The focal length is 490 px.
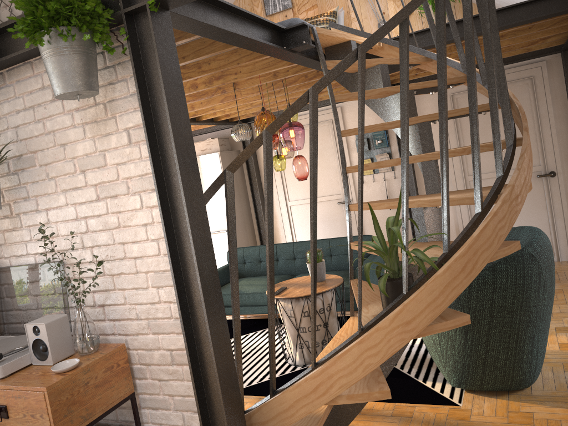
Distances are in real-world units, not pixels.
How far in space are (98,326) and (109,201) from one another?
2.05 ft

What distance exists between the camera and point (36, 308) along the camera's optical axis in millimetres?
2494

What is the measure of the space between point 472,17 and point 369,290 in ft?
4.81

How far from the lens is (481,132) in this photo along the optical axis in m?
5.91

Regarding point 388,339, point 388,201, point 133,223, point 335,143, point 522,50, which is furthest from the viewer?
point 335,143

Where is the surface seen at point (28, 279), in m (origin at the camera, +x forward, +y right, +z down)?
(2.51, -1.31, 0.45)

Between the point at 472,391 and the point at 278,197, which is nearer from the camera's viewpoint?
the point at 472,391

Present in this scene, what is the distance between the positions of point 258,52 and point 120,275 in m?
1.55

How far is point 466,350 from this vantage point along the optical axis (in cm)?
304

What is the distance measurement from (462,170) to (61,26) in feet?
16.8

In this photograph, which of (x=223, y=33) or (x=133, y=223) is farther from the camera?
(x=223, y=33)

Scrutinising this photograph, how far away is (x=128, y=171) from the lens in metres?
2.17

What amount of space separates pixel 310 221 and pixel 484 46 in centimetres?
123

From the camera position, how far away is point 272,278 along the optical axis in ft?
7.02

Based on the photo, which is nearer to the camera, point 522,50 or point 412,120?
point 412,120

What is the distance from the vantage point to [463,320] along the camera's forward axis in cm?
207

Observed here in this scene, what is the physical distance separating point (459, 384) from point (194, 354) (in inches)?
76.0

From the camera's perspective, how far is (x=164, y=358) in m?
2.21

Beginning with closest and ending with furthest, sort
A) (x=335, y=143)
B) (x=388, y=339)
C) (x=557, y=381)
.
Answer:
1. (x=388, y=339)
2. (x=557, y=381)
3. (x=335, y=143)

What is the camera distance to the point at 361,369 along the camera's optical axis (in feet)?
6.57

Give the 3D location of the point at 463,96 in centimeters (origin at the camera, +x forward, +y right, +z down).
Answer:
(595, 218, -115)

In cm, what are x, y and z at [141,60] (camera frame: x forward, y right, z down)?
(202, -58, -54)

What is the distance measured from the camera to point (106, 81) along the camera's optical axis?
2.16 meters
